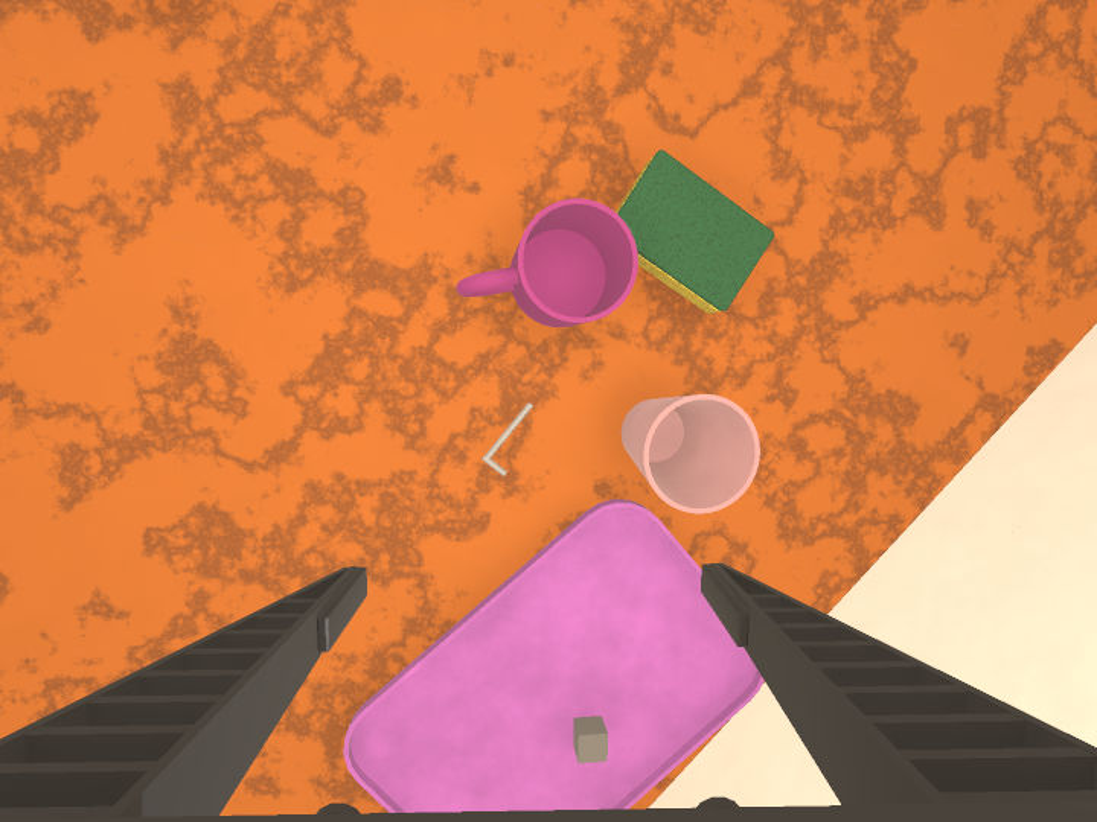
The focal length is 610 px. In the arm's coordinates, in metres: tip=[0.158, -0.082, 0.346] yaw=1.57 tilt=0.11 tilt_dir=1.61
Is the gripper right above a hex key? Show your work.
Hex key: at (503, 439)
Where the gripper would land: (494, 433)
Gap right in the image ≈ 0.006 m
Gap up in the image ≈ -0.003 m
Image right, in the arm's axes = (cos(yaw), sin(yaw)) = (cos(1.57), sin(1.57)) = (0.001, 1.000)
Image up, in the arm's axes = (-sin(yaw), cos(yaw)) = (-1.000, 0.001)
Move = gap right × image right + gap up × image up = 0.006 × (0.001, 1.000) + (-0.003) × (-1.000, 0.001) = (0.003, 0.006) m
New position = tip + move = (0.158, -0.082) + (0.003, 0.006) = (0.161, -0.076) m
Distance to move = √(0.003² + 0.006²) = 0.007 m
Lined up (within 0.02 m)? 0.007 < 0.02, so yes
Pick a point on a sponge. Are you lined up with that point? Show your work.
Sponge: at (692, 233)
Where the gripper would land: (494, 433)
Gap right in the image ≈ 0.132 m
Gap up in the image ≈ 0.135 m
Image right, in the arm's axes = (cos(yaw), sin(yaw)) = (cos(1.57), sin(1.57)) = (0.001, 1.000)
Image up, in the arm's axes = (-sin(yaw), cos(yaw)) = (-1.000, 0.001)
Move = gap right × image right + gap up × image up = 0.132 × (0.001, 1.000) + 0.135 × (-1.000, 0.001) = (-0.135, 0.132) m
New position = tip + move = (0.158, -0.082) + (-0.135, 0.132) = (0.023, 0.050) m
Distance to move = √((-0.135)² + 0.132²) = 0.189 m
Lined up (within 0.02 m)? 0.189 ≥ 0.02, so no
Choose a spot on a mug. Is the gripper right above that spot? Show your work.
Mug: at (566, 265)
Where the gripper would land: (494, 433)
Gap right in the image ≈ 0.051 m
Gap up in the image ≈ 0.117 m
Image right, in the arm's axes = (cos(yaw), sin(yaw)) = (cos(1.57), sin(1.57)) = (0.001, 1.000)
Image up, in the arm's axes = (-sin(yaw), cos(yaw)) = (-1.000, 0.001)
Move = gap right × image right + gap up × image up = 0.051 × (0.001, 1.000) + 0.117 × (-1.000, 0.001) = (-0.117, 0.051) m
New position = tip + move = (0.158, -0.082) + (-0.117, 0.051) = (0.041, -0.031) m
Distance to move = √((-0.117)² + 0.051²) = 0.128 m
Lined up (within 0.02 m)? 0.128 ≥ 0.02, so no
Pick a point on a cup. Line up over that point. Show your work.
Cup: at (694, 449)
Where the gripper would land: (494, 433)
Gap right in the image ≈ 0.138 m
Gap up in the image ≈ -0.011 m
Image right, in the arm's axes = (cos(yaw), sin(yaw)) = (cos(1.57), sin(1.57)) = (0.001, 1.000)
Image up, in the arm's axes = (-sin(yaw), cos(yaw)) = (-1.000, 0.001)
Move = gap right × image right + gap up × image up = 0.138 × (0.001, 1.000) + (-0.011) × (-1.000, 0.001) = (0.011, 0.138) m
New position = tip + move = (0.158, -0.082) + (0.011, 0.138) = (0.169, 0.056) m
Distance to move = √(0.011² + 0.138²) = 0.138 m
Lined up before moving (within 0.02 m)? 0.138 ≥ 0.02, so no
